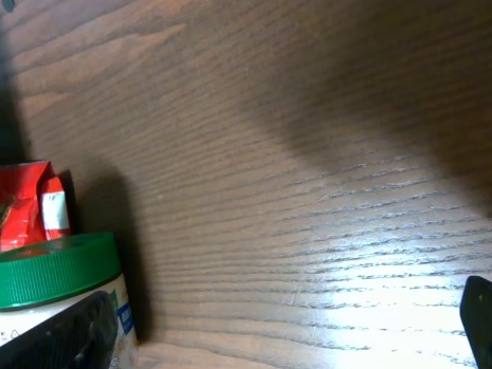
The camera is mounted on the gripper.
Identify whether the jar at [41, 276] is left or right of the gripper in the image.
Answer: Left.
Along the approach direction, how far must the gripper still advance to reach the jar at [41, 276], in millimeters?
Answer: 61 mm.
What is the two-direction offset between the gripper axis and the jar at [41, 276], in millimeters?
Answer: 117 mm to the left and 38 mm down.
